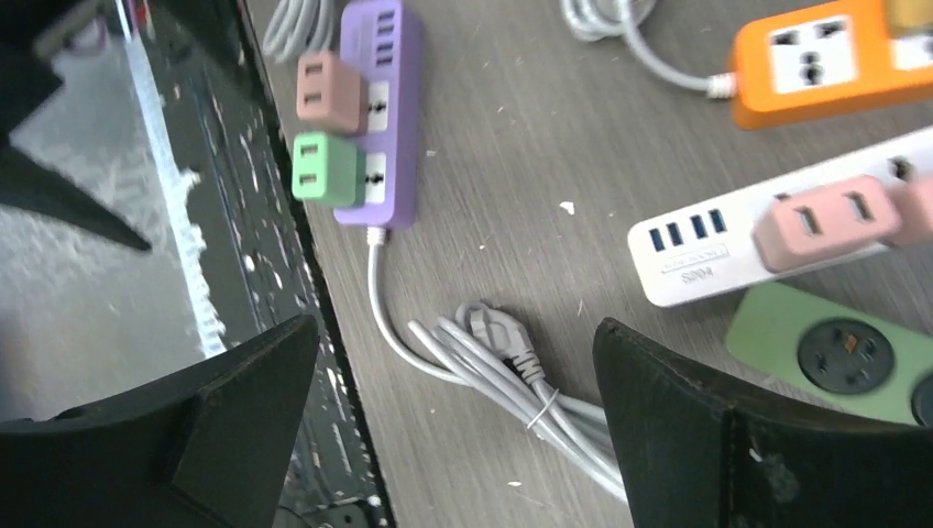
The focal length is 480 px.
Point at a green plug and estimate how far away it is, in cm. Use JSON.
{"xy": [328, 160], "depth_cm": 28.5}
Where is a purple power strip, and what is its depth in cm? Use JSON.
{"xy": [380, 26], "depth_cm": 32.5}
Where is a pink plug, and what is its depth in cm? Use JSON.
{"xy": [831, 220], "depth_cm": 19.1}
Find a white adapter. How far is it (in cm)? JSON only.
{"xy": [691, 246], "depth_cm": 25.1}
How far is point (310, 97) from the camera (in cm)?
28.9
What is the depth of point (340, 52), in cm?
37.0
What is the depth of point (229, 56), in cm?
21.5
